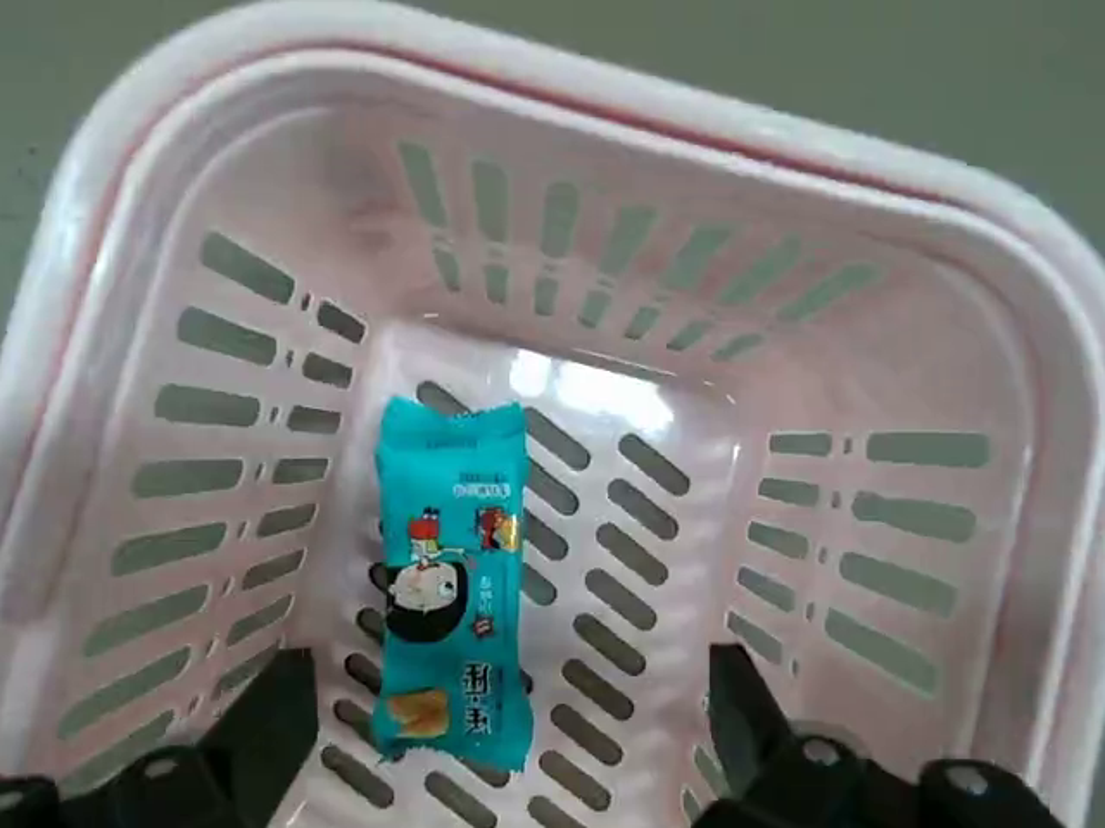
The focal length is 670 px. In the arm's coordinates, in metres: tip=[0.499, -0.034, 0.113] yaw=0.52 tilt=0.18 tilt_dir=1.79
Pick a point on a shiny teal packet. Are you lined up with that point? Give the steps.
Shiny teal packet: pixel (454, 570)
Going straight down, the gripper lands at: (519, 587)
Error right in the picture ≈ -0.022 m
Error up in the picture ≈ 0.007 m
Picture right, in the arm's axes = (cos(yaw), sin(yaw)) = (cos(0.52), sin(0.52)) = (0.868, 0.497)
Picture up, in the arm's axes = (-sin(yaw), cos(yaw)) = (-0.497, 0.868)
Move = error right × picture right + error up × picture up = -0.022 × (0.868, 0.497) + 0.007 × (-0.497, 0.868) = (-0.023, -0.005) m
Goal = tip + move = (0.499, -0.034) + (-0.023, -0.005) = (0.476, -0.039) m
Length of the move = √((-0.023)² + (-0.005)²) = 0.024 m
Lined up (within 0.02 m)? 0.024 ≥ 0.02, so no
